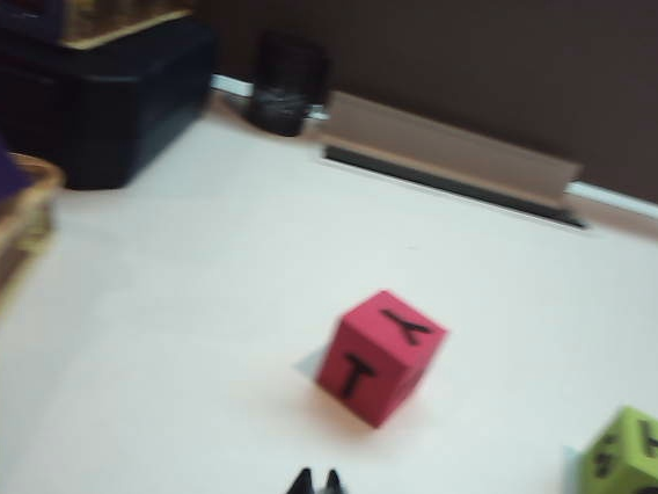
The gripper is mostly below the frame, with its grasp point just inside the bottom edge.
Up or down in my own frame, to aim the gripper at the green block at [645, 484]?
Down

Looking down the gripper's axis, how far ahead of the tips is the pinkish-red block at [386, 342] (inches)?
6.6 inches

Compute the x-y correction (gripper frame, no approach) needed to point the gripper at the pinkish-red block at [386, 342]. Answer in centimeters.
Right: 1.7 centimeters; down: 8.9 centimeters

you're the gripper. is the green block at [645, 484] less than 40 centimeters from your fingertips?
Yes

